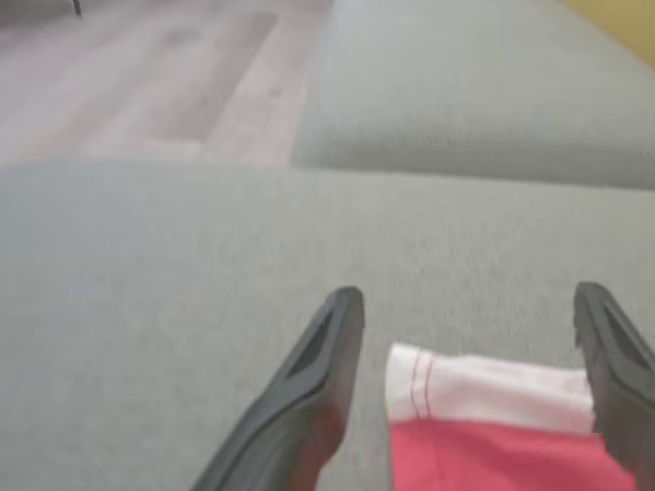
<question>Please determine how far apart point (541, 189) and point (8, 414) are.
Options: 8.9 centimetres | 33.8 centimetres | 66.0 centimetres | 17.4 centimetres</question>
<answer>33.8 centimetres</answer>
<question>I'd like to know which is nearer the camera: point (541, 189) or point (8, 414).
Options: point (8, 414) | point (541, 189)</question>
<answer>point (8, 414)</answer>
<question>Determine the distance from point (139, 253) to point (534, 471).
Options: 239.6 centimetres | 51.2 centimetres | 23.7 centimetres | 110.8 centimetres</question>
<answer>23.7 centimetres</answer>
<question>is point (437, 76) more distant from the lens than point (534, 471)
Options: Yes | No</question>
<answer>Yes</answer>
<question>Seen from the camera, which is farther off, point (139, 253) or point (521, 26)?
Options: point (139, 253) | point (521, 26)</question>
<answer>point (521, 26)</answer>
